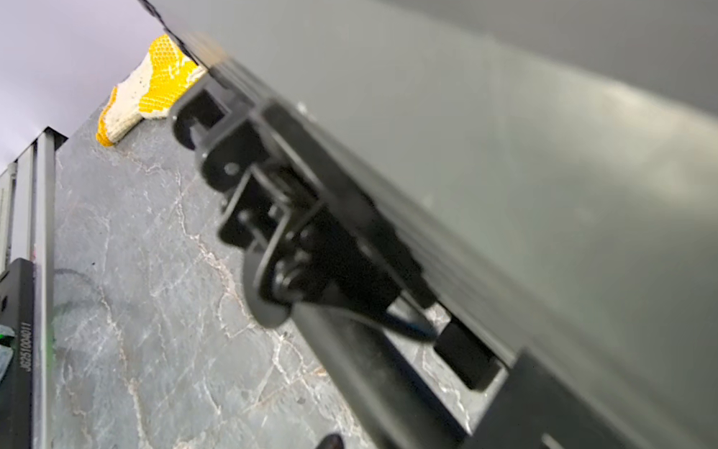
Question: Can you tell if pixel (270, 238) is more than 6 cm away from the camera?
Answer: yes

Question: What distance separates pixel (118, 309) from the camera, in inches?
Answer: Close to 13.8 in.

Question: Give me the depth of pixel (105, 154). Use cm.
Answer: Depth: 50.2 cm.

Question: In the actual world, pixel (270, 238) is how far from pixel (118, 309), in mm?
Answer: 289 mm

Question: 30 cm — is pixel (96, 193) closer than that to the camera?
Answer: no

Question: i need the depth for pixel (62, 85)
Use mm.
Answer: 602 mm, roughly.

